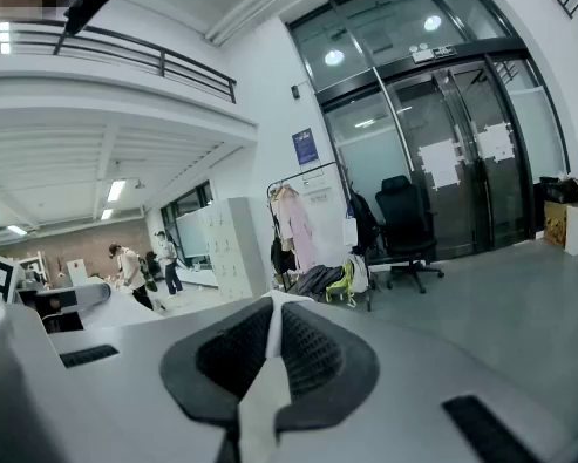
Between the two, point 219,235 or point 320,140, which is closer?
point 320,140

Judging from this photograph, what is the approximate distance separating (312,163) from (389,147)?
1.080m

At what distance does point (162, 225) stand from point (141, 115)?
474.5 cm

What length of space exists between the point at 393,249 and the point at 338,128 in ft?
5.932

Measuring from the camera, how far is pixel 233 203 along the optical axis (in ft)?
8.785

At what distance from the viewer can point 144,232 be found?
5.207 metres

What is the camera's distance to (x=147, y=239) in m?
5.214

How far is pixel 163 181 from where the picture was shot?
146.47 inches

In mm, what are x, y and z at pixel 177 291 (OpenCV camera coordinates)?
(-2866, 1637, 4108)

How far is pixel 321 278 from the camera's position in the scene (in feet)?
6.539

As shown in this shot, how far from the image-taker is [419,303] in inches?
59.86

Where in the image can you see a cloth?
(260, 400)

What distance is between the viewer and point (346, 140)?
7.537ft

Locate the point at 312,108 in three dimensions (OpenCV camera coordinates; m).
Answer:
(0.339, -1.632, 2.039)

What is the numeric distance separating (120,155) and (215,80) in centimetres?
194.5

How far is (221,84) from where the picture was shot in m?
2.266

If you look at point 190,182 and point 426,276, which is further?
point 190,182

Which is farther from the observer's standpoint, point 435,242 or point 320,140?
point 320,140
